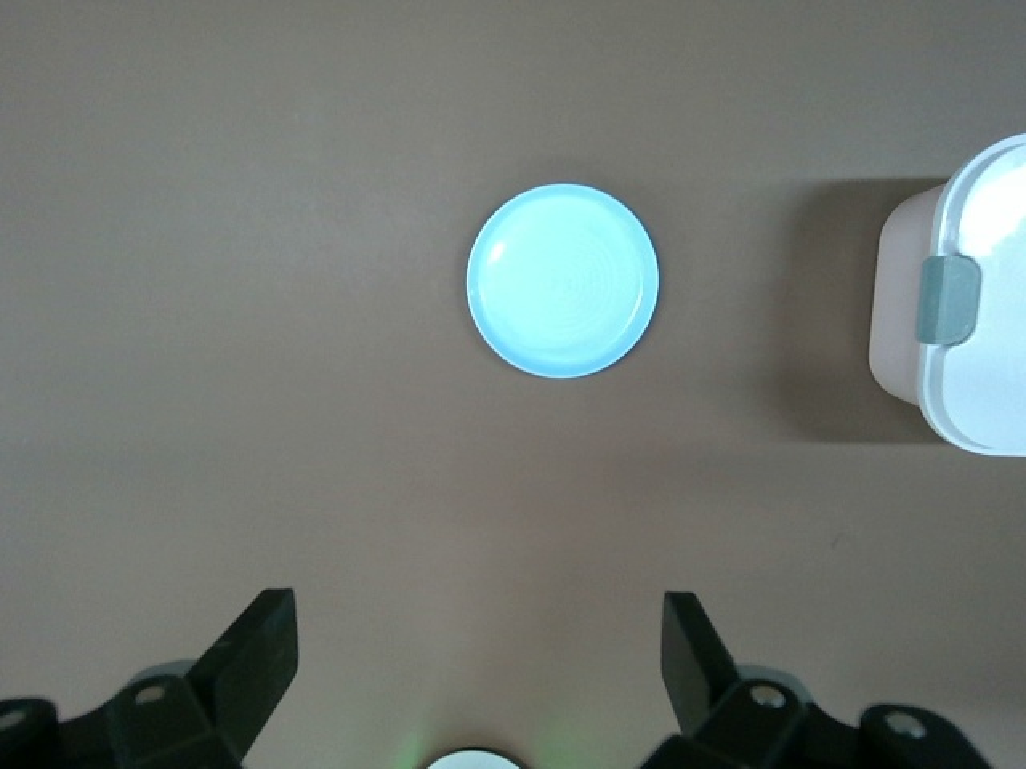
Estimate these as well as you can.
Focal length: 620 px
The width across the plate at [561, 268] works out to 0.185 metres.
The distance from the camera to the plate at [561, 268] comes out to 0.609 metres.
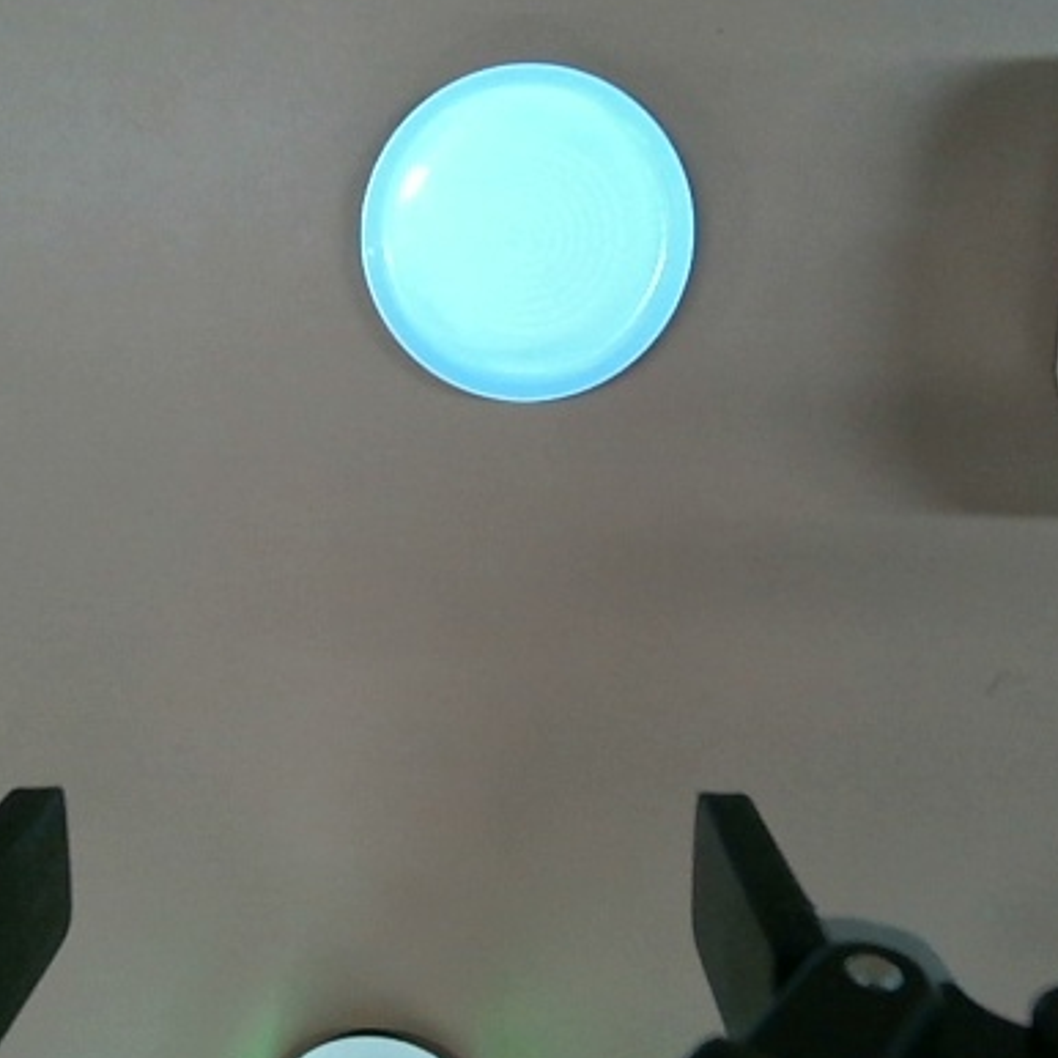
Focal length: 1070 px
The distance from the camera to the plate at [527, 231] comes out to 0.602 metres.
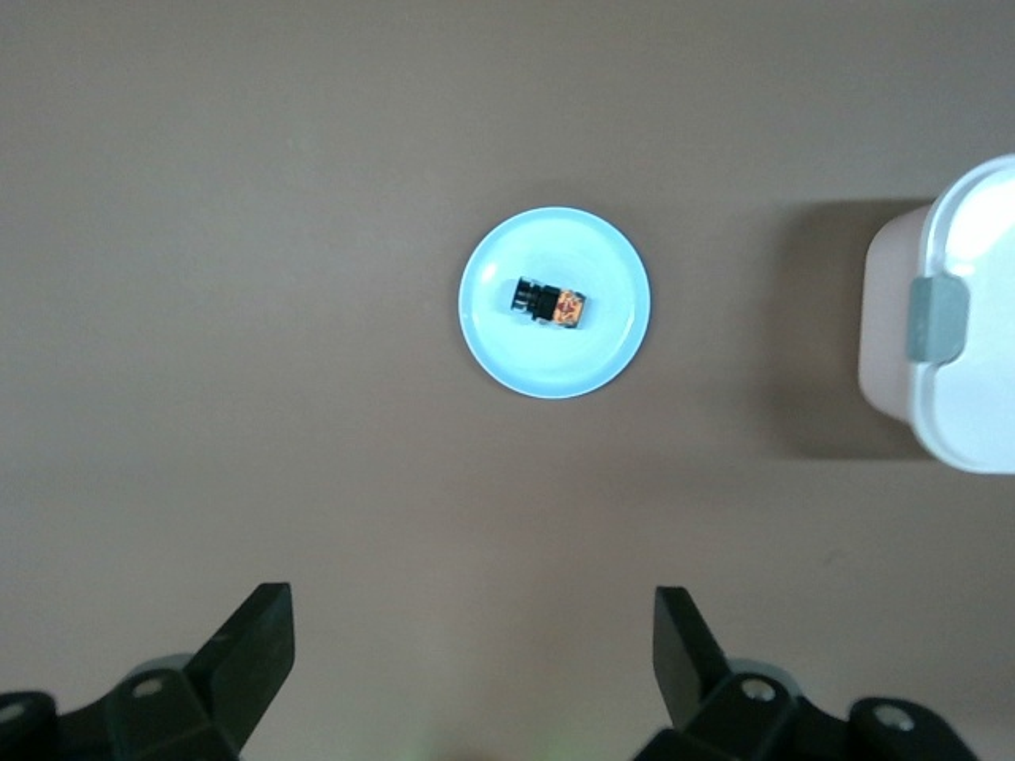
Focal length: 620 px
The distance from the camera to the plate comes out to 0.603 metres.
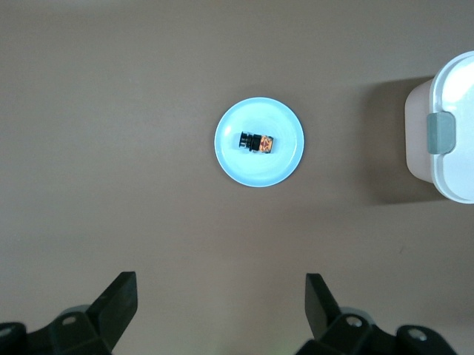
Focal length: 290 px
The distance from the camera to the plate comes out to 0.600 metres.
